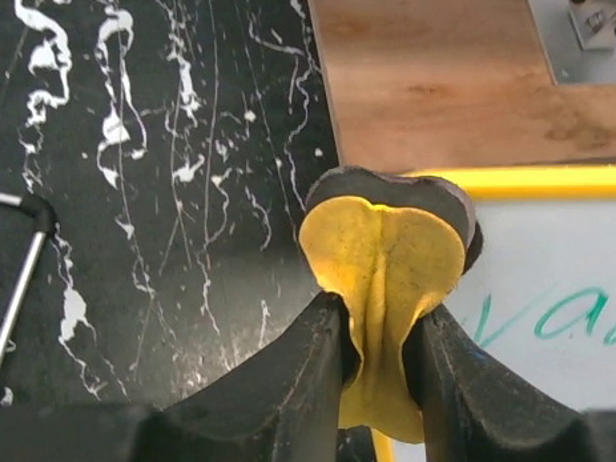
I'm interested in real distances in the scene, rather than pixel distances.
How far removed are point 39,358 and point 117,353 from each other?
0.04 meters

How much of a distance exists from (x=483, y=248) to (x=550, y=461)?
0.342 ft

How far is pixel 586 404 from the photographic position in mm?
158

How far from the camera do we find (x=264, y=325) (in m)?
0.33

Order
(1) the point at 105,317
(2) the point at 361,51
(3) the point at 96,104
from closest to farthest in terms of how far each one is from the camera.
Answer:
(1) the point at 105,317, (3) the point at 96,104, (2) the point at 361,51

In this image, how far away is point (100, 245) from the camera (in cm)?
33.5

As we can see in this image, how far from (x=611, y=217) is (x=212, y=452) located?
118mm

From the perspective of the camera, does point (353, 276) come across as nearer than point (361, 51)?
Yes

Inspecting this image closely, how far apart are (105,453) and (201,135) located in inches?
13.47

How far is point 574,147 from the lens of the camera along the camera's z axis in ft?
1.29

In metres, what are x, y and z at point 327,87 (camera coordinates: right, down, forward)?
(0.015, -0.094, 0.380)

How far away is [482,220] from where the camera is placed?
13.7 cm

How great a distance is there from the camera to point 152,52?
14.92 inches

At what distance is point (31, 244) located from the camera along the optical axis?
329 millimetres

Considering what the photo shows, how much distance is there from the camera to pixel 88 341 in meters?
0.32

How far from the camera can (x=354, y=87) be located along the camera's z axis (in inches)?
14.98

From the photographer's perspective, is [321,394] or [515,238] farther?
[515,238]

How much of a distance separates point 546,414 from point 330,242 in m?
0.06

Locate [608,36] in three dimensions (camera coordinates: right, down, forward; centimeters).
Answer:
(22.3, -14.4, 40.0)

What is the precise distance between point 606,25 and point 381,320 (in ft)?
1.22

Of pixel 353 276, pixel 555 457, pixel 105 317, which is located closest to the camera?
pixel 555 457

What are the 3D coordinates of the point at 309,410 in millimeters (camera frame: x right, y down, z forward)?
(1, 28, 90)
